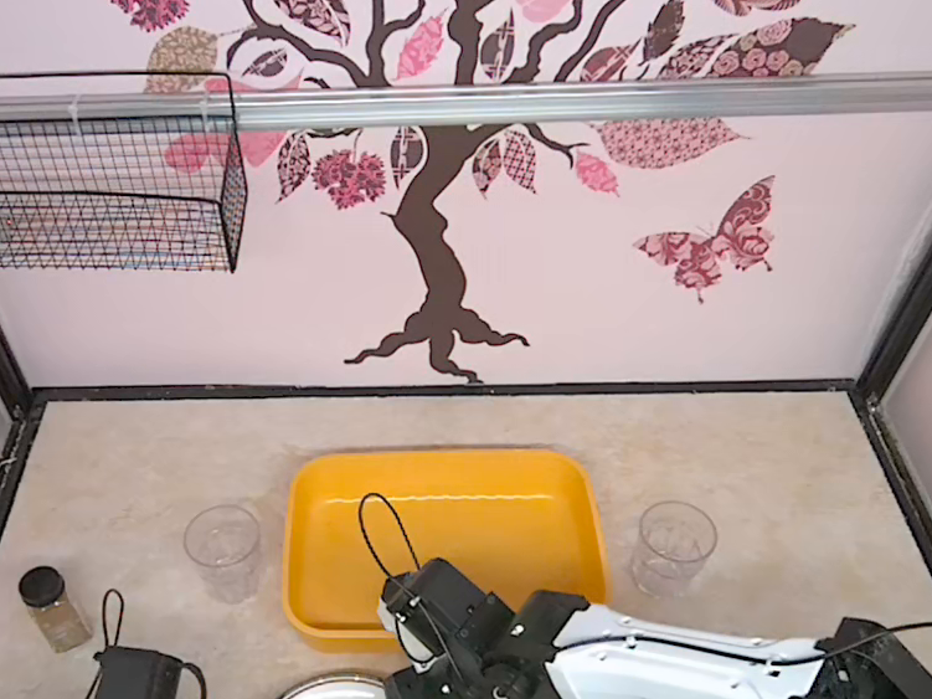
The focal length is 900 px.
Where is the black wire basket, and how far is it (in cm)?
(166, 196), 81.7 cm
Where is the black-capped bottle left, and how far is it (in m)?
(60, 623), 0.940 m
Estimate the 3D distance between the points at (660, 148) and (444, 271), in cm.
29.4
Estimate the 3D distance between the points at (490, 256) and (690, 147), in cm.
26.3
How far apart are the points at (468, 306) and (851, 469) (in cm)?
53.7
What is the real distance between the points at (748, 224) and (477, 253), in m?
0.334
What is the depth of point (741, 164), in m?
1.035
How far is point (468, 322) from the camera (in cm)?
120.5
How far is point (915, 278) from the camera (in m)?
1.131
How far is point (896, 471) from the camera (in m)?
1.205
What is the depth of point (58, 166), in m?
0.951
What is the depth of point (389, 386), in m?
1.265
